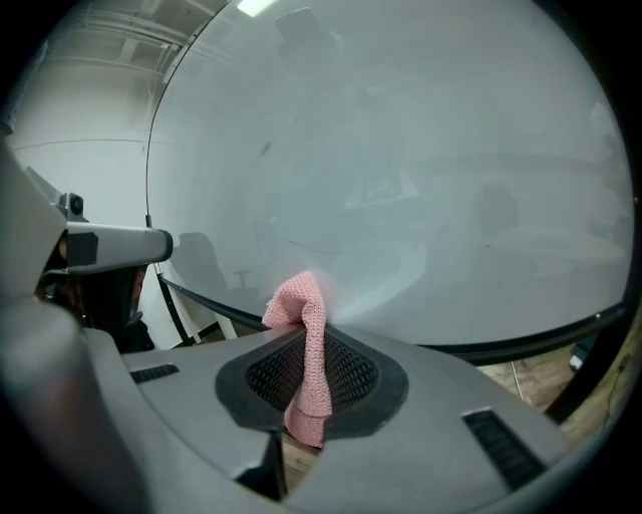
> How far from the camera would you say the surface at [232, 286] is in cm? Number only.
15.9
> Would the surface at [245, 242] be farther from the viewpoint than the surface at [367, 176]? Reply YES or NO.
YES
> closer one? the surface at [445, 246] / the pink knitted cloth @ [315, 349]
surface at [445, 246]
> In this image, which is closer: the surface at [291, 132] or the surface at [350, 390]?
surface at [350, 390]
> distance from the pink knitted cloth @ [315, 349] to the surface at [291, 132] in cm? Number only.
15.8
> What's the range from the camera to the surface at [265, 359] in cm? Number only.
6.3
